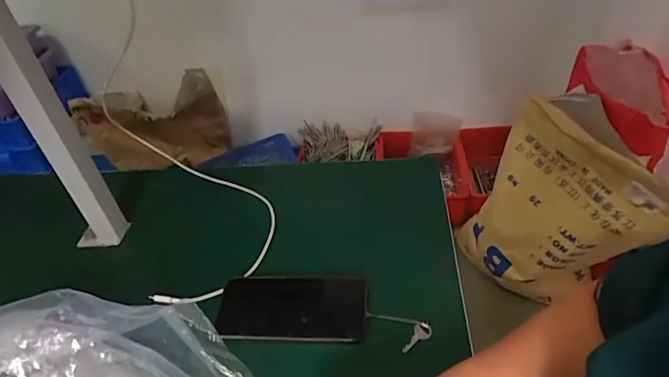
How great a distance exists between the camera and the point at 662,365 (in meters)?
0.210

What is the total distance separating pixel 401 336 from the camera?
0.441 meters

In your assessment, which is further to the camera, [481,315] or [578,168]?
[481,315]

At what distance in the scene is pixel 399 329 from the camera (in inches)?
17.52

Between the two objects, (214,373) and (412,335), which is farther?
(412,335)

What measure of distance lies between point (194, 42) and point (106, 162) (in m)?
0.495

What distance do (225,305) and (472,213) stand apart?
43.21 inches

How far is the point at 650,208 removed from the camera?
36.29 inches

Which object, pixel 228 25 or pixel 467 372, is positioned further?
pixel 228 25

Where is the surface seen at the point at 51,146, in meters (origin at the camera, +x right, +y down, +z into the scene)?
(-0.305, -0.046, 0.473)

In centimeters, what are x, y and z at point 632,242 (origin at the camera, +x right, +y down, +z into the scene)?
(68.8, 12.4, 100.6)

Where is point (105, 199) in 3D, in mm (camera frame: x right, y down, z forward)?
(-282, 13, 539)

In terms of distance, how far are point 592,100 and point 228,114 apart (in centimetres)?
110.7

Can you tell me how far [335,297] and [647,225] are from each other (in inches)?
32.32

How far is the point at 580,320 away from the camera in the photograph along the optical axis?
366 millimetres

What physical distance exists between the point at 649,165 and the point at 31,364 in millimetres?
1224

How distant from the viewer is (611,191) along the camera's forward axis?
38.23 inches

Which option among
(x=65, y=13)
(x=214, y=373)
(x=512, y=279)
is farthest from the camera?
(x=65, y=13)

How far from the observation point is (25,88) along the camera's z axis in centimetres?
42.7

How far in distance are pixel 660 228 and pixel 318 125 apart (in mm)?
1059

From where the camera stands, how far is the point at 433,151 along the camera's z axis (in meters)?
1.709

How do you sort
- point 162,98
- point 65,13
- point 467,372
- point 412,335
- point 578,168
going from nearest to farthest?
1. point 467,372
2. point 412,335
3. point 578,168
4. point 65,13
5. point 162,98

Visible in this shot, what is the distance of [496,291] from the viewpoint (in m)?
1.330
